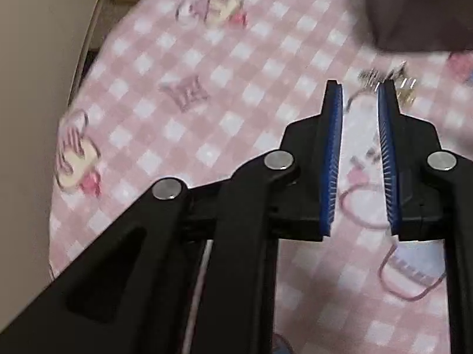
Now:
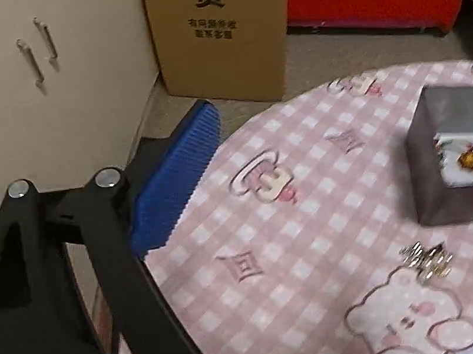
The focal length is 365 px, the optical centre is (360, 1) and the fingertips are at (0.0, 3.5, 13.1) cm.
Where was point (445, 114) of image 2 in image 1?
out of view
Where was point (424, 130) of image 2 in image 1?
out of view
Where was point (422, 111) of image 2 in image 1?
out of view
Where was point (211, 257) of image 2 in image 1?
[153, 85]
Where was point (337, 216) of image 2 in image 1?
[290, 39]
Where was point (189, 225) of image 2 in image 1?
[131, 55]
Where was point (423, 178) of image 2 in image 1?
[379, 6]
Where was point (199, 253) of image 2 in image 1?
[141, 83]
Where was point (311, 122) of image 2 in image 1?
out of view
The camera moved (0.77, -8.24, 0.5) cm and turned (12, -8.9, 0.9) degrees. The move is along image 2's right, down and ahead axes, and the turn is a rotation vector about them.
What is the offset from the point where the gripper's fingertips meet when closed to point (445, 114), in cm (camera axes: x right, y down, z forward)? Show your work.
In image 1: out of view, so can't triangulate
Depth by eye: about 29.8 cm
Right of the camera: about 7.3 cm
Down from the camera: about 9.8 cm
Offset = (right, down, depth) - fingertips = (7.3, 9.8, 29.8) - (0.0, 3.5, 13.1) = (7.3, 6.3, 16.7) cm
If I closed now, would that point be between the fingertips? no
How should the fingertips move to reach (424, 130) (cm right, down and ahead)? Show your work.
In image 1: out of view, so can't triangulate
Depth by eye: about 25.5 cm
Right of the camera: about 4.8 cm
Down from the camera: about 9.6 cm
Offset = (right, down, depth) - fingertips = (4.8, 9.6, 25.5) - (0.0, 3.5, 13.1) = (4.8, 6.1, 12.4) cm
If I closed now, would that point be between the fingertips? no
